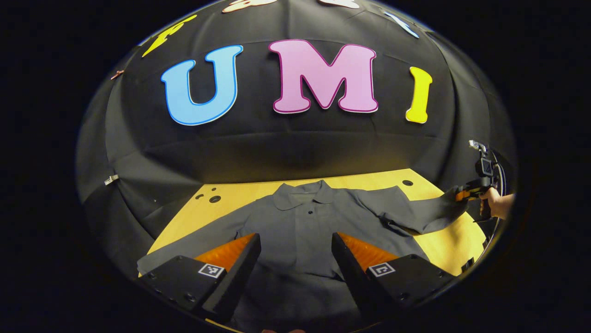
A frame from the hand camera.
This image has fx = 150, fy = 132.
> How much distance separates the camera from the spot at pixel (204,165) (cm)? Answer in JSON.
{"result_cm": 55.0}
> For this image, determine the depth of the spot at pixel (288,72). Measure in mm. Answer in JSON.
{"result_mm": 359}
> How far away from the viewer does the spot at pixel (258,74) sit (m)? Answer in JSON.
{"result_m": 0.359}
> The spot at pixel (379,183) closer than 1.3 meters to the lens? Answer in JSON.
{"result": true}
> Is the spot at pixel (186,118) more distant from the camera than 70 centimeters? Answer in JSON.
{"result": false}
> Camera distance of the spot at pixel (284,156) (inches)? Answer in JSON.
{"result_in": 21.6}
